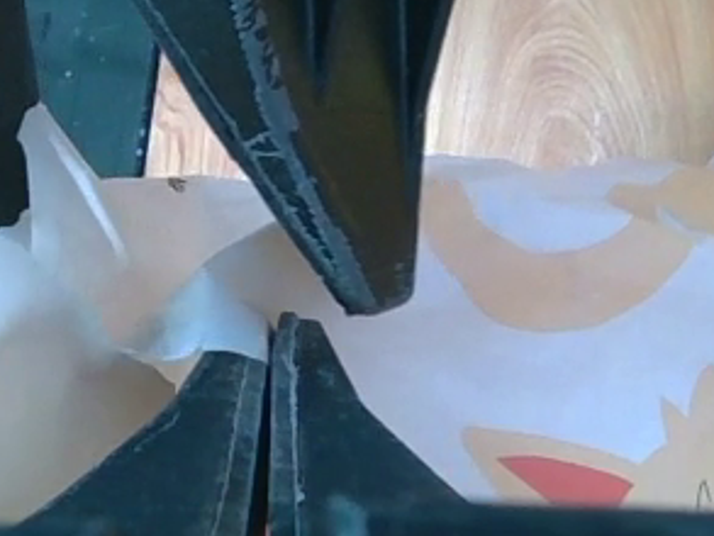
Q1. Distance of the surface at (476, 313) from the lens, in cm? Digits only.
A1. 18.5

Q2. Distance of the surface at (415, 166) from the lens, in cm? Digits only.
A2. 14.1

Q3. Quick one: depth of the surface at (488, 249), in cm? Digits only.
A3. 19.6

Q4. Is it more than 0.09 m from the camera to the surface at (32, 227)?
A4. Yep

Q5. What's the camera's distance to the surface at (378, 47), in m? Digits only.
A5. 0.134

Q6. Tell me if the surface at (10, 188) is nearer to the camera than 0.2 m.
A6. Yep

